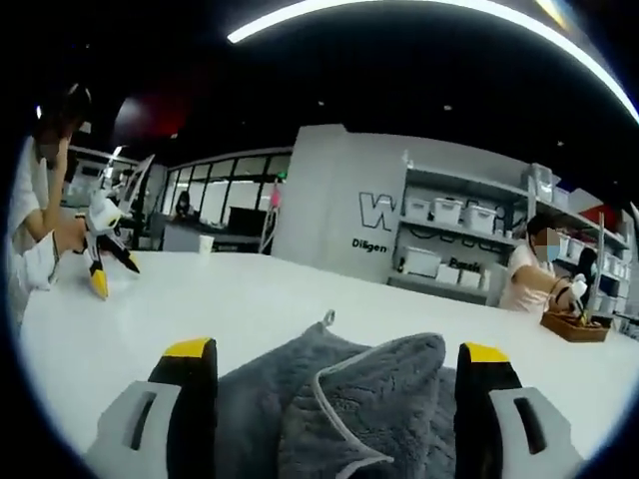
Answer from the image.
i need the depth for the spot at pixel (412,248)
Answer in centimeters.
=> 214.4 cm
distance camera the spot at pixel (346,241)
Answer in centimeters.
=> 281.8 cm
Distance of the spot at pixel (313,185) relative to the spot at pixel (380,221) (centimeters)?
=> 106.2 cm
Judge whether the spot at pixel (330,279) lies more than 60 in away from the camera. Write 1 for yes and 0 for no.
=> 0
